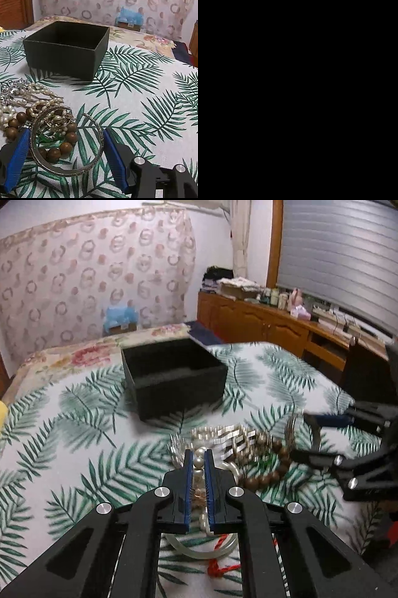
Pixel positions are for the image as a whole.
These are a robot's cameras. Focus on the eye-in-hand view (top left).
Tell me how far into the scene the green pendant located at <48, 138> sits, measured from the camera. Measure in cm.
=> Roughly 15.4cm.
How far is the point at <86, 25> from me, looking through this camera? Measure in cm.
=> Roughly 29.1cm.
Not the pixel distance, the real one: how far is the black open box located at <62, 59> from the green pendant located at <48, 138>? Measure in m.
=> Roughly 0.124m.
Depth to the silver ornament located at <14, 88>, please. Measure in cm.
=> Roughly 20.1cm.
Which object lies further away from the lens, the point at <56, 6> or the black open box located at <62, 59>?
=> The point at <56, 6>.
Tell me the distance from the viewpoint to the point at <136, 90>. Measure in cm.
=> Roughly 23.6cm.
